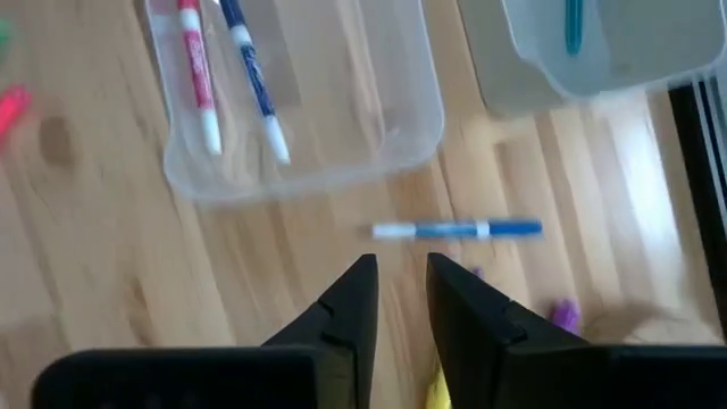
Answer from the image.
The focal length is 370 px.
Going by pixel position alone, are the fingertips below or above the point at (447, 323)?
above

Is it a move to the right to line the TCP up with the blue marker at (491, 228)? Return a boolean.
true

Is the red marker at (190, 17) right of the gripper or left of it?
left

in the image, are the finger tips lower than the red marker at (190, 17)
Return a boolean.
true

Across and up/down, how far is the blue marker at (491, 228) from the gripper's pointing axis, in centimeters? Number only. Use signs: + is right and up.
8.1, -6.0

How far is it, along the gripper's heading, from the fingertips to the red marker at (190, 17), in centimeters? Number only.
16.0

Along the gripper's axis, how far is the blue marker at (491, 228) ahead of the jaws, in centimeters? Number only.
16.1

